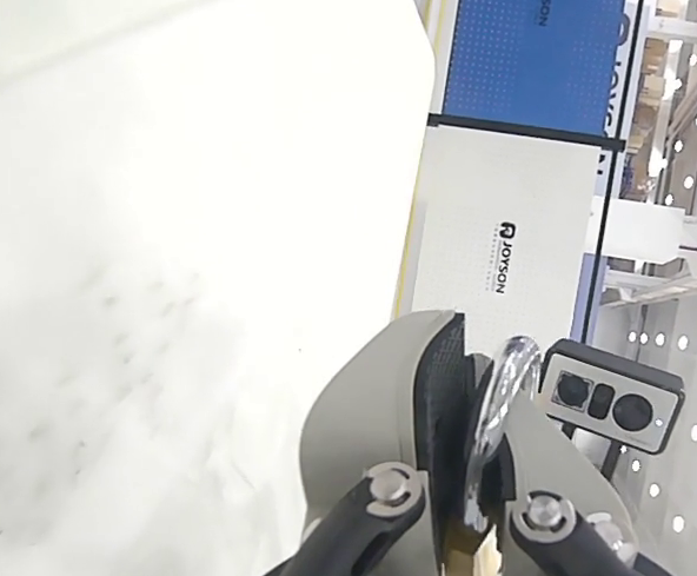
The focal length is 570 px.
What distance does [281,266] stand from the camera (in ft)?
1.279

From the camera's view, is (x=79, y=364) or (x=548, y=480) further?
(x=79, y=364)

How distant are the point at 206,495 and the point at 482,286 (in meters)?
2.804

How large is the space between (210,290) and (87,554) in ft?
0.440

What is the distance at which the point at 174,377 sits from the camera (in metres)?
0.295

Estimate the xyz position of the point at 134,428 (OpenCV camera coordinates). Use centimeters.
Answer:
(-9.5, 6.3, 27.0)

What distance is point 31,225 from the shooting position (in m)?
0.208

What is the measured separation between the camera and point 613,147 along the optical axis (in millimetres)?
2793

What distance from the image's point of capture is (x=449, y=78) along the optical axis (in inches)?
121.72

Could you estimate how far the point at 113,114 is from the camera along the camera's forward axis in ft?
0.776

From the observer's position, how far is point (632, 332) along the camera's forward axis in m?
6.378

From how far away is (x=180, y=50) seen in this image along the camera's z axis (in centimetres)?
26.6

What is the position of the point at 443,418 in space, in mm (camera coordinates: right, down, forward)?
(18, 26, 110)

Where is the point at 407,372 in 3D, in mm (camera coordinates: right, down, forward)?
(11, 16, 106)

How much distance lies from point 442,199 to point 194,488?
291.3 cm

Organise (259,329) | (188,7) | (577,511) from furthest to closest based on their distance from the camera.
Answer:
(259,329), (188,7), (577,511)

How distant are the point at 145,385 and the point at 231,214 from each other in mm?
100

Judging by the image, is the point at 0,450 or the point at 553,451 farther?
the point at 0,450

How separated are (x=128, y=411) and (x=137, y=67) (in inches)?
5.49

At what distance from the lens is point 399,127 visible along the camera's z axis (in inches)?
23.28

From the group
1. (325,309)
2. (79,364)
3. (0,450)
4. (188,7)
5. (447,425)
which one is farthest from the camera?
(325,309)

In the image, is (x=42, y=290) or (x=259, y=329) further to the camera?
(x=259, y=329)

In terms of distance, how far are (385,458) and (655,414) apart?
0.594 feet
